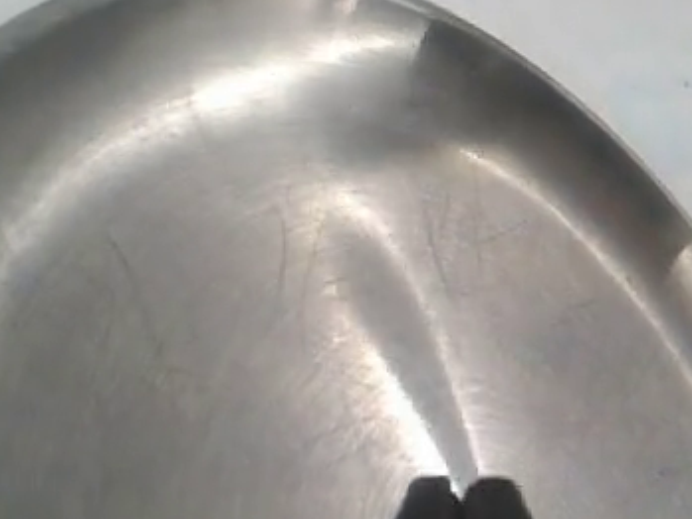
1. Depth of point (102, 407) from the viewer, in millimeters?
145 mm
2. How far does point (193, 440) lie from the point of view of this shot, in millimeters?
151 mm
3. From this vantage point, how far off is point (681, 125), in millimeters?
337 mm
4. Which sits in front relative to the camera, point (205, 94) or point (506, 26)?
Point (205, 94)
5. How far does point (104, 189) lie from the point of view of this shot, in millimeters?
159 mm
6. is the camera less than 100 mm away from point (516, 436)
Return a boolean.
False
7. Point (681, 125) to point (104, 189), how far, in millimeters?
240 mm
